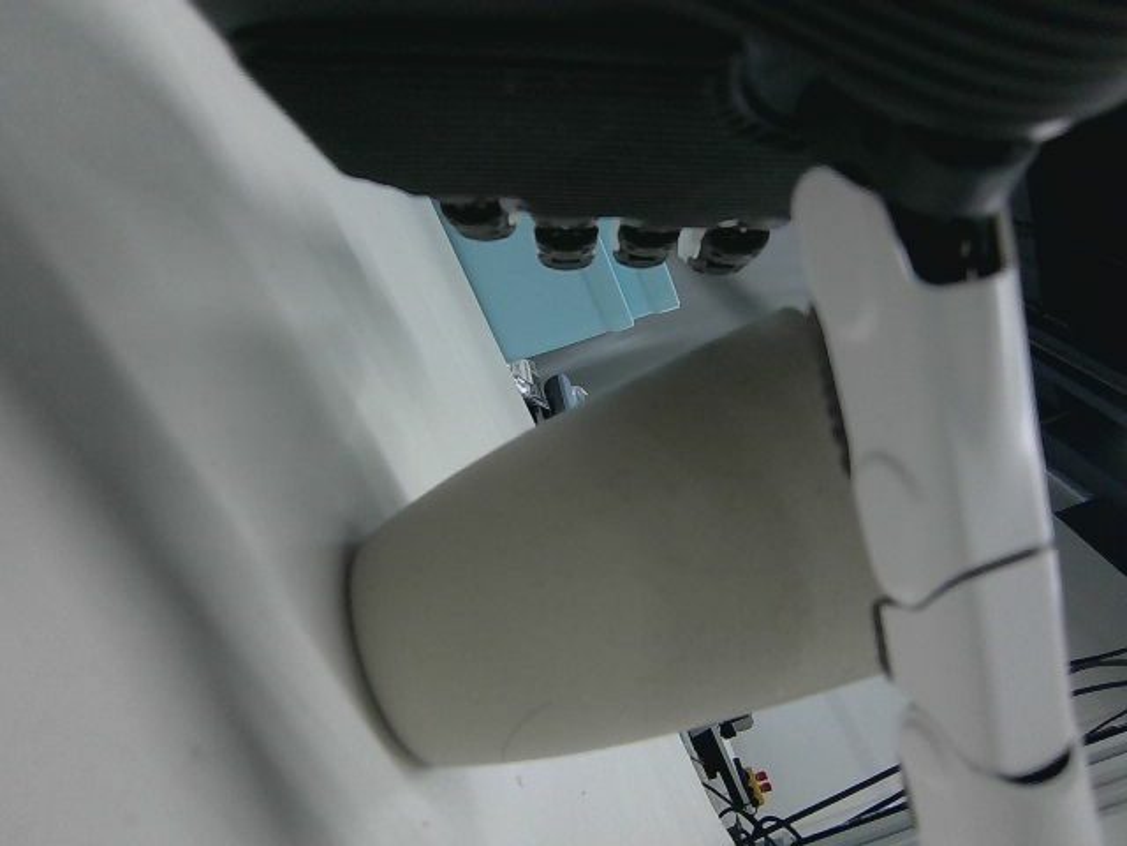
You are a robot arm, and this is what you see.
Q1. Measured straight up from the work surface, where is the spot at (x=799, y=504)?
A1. It's 8.9 centimeters up.

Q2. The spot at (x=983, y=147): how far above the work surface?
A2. It's 10.3 centimeters up.

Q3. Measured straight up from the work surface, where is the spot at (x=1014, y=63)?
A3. It's 10.3 centimeters up.

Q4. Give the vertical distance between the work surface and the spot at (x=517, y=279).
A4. It's 2.9 centimeters up.

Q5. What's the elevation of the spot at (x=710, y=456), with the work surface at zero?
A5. Its height is 7.9 centimeters.

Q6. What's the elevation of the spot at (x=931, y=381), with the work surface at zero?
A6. It's 9.5 centimeters up.

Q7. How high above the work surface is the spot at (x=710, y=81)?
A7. Its height is 8.7 centimeters.

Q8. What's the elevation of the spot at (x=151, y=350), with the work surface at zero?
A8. It's 0.0 centimeters up.

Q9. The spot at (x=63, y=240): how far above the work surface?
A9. Its height is 0.0 centimeters.

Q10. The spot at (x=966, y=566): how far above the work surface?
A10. It's 9.3 centimeters up.

